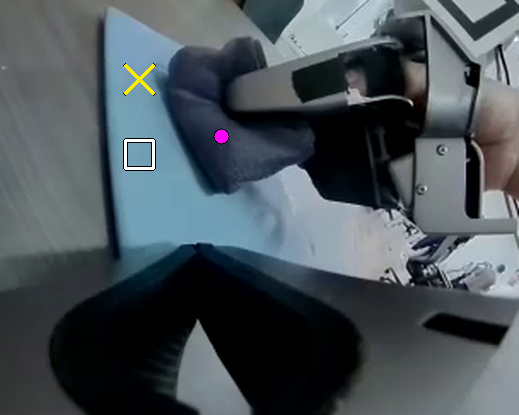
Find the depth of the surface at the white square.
approx. 12.0 centimetres
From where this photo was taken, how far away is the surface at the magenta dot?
approx. 14.8 centimetres
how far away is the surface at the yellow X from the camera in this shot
approx. 14.0 centimetres
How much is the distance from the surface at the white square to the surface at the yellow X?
approx. 6.2 centimetres
